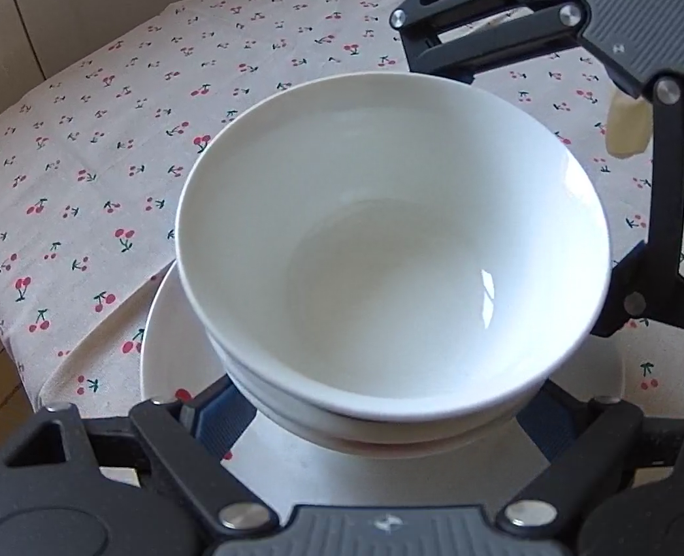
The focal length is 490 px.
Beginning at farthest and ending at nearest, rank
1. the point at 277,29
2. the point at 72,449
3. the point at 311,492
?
the point at 277,29, the point at 311,492, the point at 72,449

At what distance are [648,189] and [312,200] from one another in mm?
219

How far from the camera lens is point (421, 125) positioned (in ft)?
0.473

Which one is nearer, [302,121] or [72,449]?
[72,449]

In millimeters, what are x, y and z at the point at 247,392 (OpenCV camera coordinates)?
(-22, 26, 107)

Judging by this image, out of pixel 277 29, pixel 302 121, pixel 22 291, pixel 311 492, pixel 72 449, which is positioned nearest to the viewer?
pixel 72 449

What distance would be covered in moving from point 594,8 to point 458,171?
0.222 feet

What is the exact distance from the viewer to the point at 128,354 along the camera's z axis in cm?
22.1

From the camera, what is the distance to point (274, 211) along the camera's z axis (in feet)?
0.465

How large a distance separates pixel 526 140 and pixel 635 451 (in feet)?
0.292

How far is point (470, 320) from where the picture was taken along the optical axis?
14.1 centimetres

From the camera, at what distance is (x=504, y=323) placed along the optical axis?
0.440 ft

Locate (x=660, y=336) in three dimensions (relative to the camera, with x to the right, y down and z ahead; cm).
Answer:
(15.6, 3.1, 20.2)

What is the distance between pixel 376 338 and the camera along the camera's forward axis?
0.466ft

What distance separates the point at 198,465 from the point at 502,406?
0.193 feet

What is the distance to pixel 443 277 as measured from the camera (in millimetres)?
149

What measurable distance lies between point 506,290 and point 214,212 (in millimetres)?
86

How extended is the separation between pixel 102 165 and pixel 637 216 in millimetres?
341

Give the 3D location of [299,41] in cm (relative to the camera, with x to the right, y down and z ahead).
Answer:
(-3.9, -19.5, 37.0)

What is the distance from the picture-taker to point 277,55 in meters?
0.357

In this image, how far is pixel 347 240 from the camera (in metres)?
0.154

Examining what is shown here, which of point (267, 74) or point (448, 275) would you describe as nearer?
point (448, 275)

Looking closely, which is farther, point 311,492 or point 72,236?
point 72,236
